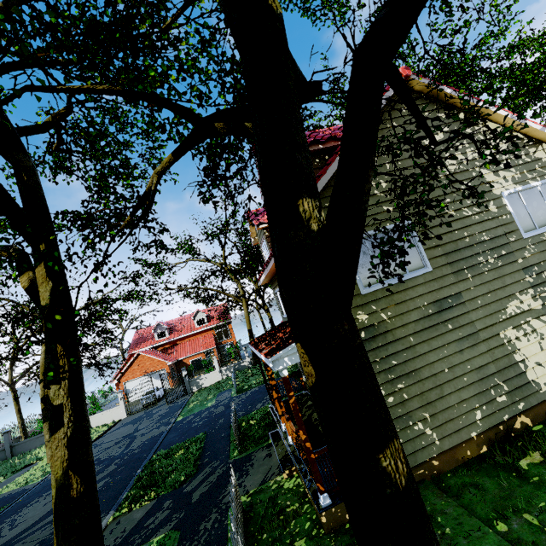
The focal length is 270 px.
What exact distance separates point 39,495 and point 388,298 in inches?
738

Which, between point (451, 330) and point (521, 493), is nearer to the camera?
point (521, 493)

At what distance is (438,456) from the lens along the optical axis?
5.88 m

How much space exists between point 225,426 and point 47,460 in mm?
14473

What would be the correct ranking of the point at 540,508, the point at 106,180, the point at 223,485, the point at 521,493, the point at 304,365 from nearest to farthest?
1. the point at 304,365
2. the point at 540,508
3. the point at 521,493
4. the point at 223,485
5. the point at 106,180

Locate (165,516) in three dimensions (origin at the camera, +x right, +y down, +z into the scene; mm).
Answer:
(-3078, 7002, 7848)

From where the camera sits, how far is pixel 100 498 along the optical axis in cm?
1070

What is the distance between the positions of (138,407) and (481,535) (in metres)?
33.0

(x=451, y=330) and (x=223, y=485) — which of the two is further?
(x=223, y=485)

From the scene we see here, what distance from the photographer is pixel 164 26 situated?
17.7 ft

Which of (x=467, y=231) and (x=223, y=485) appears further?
(x=223, y=485)

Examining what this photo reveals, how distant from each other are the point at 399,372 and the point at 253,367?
2336 centimetres

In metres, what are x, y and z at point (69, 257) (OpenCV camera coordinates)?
(-3.96, -0.31, 5.31)

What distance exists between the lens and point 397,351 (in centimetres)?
621

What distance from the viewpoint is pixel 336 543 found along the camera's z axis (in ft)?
16.4

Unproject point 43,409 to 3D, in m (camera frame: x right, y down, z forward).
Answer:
(-15.95, 9.50, 18.94)

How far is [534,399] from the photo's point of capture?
6441 millimetres

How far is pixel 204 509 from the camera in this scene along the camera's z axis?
296 inches

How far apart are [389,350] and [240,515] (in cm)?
500

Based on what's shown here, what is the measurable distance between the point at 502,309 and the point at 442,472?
13.4 feet

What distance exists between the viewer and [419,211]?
430 centimetres

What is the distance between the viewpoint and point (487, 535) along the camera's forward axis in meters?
4.23

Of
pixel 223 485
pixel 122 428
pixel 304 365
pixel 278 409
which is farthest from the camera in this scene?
pixel 122 428
